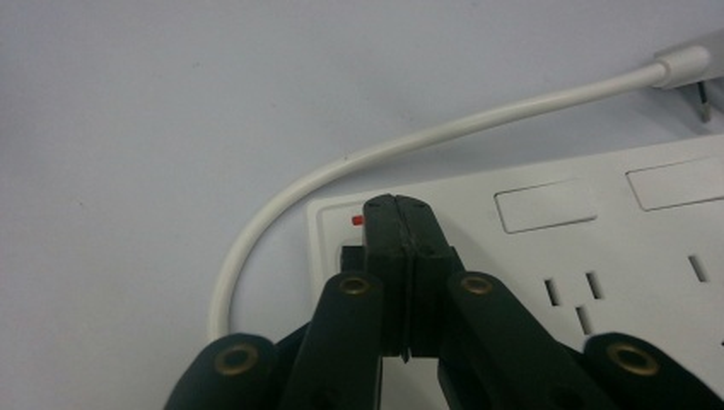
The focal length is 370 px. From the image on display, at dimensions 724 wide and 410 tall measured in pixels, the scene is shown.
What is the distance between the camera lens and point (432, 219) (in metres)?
0.089

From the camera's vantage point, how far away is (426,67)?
174 millimetres

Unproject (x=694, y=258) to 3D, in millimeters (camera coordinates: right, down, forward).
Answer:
(101, 16, 111)

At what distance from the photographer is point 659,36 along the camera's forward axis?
0.570ft

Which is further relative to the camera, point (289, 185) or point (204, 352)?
point (289, 185)

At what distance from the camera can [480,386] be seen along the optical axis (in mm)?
63

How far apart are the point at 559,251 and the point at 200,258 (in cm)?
12.6

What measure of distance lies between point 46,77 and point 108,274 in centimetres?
11.5

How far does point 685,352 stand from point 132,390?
0.563 ft

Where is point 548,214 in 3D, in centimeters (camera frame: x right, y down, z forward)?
(6.0, 0.3, 11.8)

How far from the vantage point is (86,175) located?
16.0cm

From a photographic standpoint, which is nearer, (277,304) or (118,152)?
(277,304)

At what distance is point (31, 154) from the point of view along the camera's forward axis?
16.7cm

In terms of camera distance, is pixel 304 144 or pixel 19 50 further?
pixel 19 50

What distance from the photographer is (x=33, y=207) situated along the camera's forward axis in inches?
6.16

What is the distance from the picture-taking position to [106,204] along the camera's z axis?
15.5 cm

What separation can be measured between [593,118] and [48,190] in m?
0.238

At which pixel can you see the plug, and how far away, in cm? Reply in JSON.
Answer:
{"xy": [688, 65], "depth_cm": 13.5}
